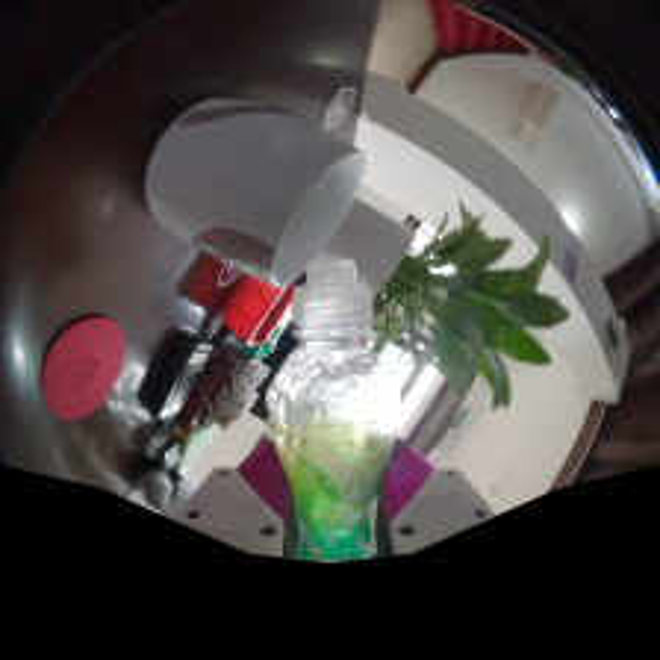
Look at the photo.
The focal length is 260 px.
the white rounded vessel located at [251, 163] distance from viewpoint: 3 inches
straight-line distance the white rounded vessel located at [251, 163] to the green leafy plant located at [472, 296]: 15 inches
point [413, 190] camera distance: 43 inches
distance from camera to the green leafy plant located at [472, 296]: 14 inches
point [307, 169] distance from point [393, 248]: 13 inches
